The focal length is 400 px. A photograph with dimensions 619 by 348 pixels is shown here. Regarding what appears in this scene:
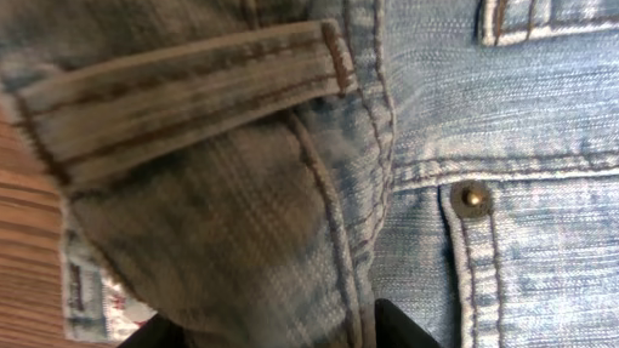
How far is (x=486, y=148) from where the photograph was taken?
13.4 centimetres

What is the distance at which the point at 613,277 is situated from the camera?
0.147 meters

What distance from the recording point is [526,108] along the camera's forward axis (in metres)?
0.132

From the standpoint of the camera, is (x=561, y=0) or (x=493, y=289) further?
(x=493, y=289)

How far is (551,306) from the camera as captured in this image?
148mm

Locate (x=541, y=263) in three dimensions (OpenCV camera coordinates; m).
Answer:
(0.082, 0.032, 0.144)

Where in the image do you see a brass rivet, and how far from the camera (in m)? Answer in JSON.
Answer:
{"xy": [471, 199], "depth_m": 0.136}

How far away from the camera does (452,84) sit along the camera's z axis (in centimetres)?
12.7

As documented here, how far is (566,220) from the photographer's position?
14.1cm

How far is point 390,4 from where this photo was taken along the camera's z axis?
117 mm

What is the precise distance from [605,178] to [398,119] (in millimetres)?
75

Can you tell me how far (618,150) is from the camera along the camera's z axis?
0.445 ft

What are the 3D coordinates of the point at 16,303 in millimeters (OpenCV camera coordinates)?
(-109, 48, 140)

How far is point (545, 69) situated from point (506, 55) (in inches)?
0.55

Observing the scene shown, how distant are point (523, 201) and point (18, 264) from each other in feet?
0.589

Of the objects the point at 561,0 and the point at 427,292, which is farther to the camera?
the point at 427,292

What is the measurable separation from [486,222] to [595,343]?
0.227ft
